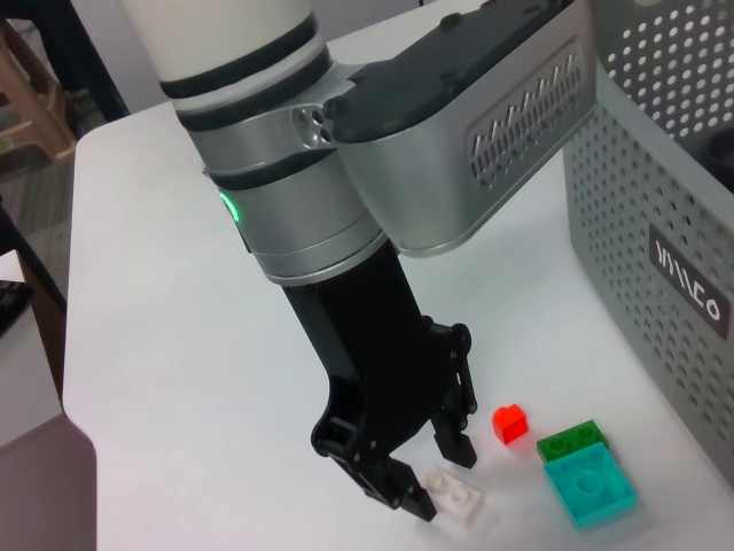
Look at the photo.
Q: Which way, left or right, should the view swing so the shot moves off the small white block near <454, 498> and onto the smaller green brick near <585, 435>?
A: right
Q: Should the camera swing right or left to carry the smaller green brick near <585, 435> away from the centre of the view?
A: left
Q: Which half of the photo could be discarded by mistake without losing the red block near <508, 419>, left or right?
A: left
